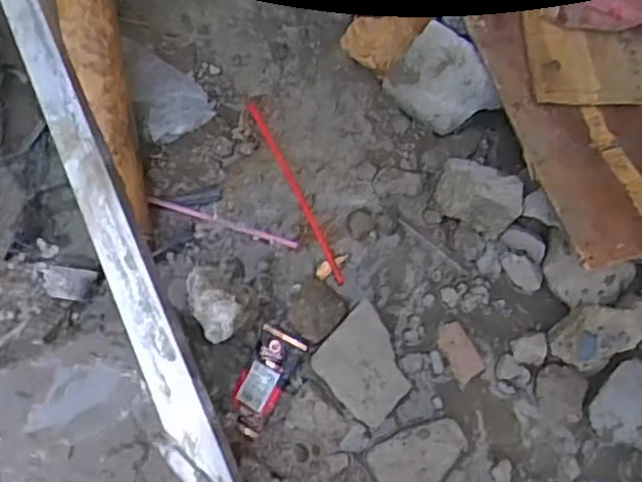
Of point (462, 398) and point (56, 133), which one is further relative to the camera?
point (462, 398)

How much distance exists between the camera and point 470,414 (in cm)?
68.0

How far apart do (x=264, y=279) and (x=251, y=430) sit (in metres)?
0.169

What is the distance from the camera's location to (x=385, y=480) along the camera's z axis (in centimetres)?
64.3

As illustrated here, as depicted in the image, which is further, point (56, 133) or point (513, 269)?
point (513, 269)

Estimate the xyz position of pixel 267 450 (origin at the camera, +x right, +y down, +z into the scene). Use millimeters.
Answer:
(-56, 218, 671)

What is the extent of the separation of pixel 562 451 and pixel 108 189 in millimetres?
522

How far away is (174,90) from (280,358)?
0.364 m

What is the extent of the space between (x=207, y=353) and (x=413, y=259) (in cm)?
25.4

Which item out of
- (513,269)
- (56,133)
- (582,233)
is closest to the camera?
(56,133)

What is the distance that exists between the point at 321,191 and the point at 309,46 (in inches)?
7.94

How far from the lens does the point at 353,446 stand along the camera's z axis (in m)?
0.667

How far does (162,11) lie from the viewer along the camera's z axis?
86.9cm

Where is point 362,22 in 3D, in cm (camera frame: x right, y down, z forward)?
(5.3, -28.0, 83.1)

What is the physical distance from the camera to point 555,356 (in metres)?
0.698

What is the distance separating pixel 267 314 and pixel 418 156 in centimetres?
26.0

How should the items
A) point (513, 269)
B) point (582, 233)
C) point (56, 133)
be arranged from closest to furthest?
point (56, 133) < point (582, 233) < point (513, 269)

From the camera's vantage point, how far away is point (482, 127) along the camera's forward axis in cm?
79.0

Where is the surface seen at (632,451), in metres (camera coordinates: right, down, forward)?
(0.322, 0.218, 0.668)

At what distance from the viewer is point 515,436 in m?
0.672

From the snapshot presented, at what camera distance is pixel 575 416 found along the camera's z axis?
26.64 inches

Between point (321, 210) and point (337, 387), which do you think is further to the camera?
point (321, 210)

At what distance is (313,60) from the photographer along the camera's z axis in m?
0.823
